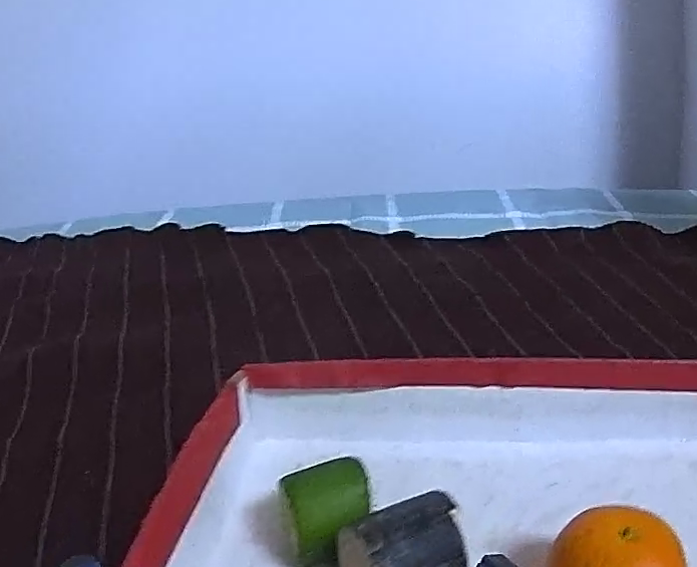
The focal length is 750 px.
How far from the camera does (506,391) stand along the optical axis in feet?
0.926

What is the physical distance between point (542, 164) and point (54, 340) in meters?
0.597

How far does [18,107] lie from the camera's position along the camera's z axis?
86.9 centimetres

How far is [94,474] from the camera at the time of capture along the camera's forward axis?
11.32 inches

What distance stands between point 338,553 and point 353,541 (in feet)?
0.043

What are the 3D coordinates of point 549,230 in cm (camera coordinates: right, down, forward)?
(13.3, -3.7, 48.9)

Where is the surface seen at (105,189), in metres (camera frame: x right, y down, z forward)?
(-0.300, -0.123, 0.903)

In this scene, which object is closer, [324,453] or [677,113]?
[324,453]

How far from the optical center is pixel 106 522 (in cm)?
26.0

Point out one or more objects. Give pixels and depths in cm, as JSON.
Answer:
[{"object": "green cylinder", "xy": [323, 509], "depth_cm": 22.2}]

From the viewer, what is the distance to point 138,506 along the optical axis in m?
0.269

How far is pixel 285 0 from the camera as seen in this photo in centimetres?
78.7

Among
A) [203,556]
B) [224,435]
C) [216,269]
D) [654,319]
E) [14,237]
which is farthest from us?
[14,237]

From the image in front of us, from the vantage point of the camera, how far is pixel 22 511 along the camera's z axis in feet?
0.873

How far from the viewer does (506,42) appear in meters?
0.776

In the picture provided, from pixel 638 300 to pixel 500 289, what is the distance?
0.264 feet

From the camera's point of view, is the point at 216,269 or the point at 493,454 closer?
the point at 493,454

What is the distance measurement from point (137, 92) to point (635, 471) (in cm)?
74.5
